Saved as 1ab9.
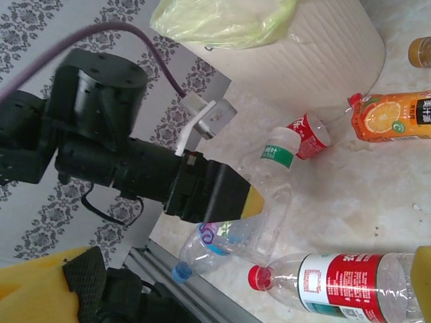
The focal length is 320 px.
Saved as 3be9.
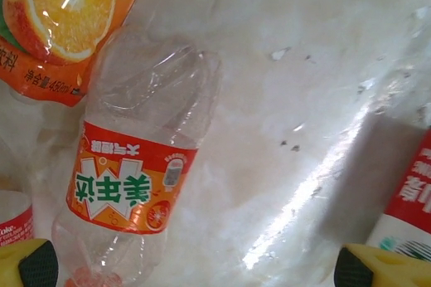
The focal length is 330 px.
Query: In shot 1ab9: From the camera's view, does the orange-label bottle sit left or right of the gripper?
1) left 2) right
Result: 2
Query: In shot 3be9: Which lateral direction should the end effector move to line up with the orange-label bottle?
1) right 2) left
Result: 2
